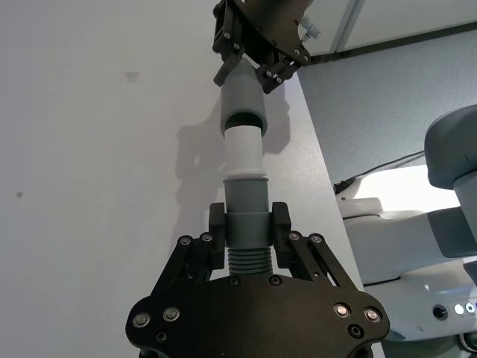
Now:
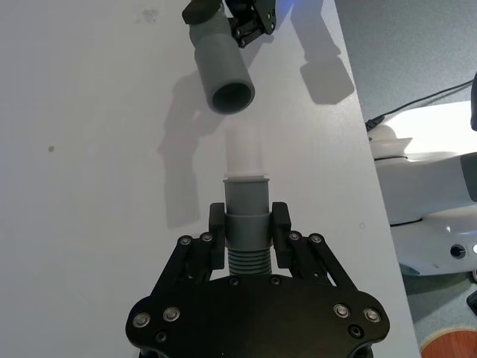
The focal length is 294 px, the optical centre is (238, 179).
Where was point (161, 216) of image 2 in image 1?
[126, 264]
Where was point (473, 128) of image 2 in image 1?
[432, 184]
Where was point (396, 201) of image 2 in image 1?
[372, 258]
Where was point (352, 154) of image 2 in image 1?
[317, 202]
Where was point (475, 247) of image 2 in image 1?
[456, 307]
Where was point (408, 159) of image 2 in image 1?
[380, 217]
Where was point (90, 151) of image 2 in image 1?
[59, 197]
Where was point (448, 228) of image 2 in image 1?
[426, 287]
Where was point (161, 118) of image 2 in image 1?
[134, 167]
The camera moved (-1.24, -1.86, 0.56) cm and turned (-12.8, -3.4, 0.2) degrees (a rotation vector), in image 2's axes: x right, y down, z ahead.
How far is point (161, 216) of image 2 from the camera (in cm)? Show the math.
Same point in image 1: (126, 264)
Lens distortion: small
Corrected for the turn = (126, 264) rotated by (12.8, 3.4, -0.2) degrees = (150, 195)
Shift in y = 195 − 216 = -21 px
Pixels from centre = 195 − 179 = 16 px
Depth = (focal length × move down − pixels from centre × move ahead) / shift = (294 × (-1.86) − 16 × 0.56) / (-21) = (-546.84 − 8.96) / (-21) = -555.8 / (-21) = 26.5 cm
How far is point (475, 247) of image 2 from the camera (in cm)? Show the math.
Same point in image 1: (456, 307)
Lens distortion: small
Corrected for the turn = (456, 307) rotated by (12.8, 3.4, -0.2) degrees = (468, 238)
Shift in y = 238 − 247 = -9 px, too small to triangulate
Depth ≈ 71.2 cm
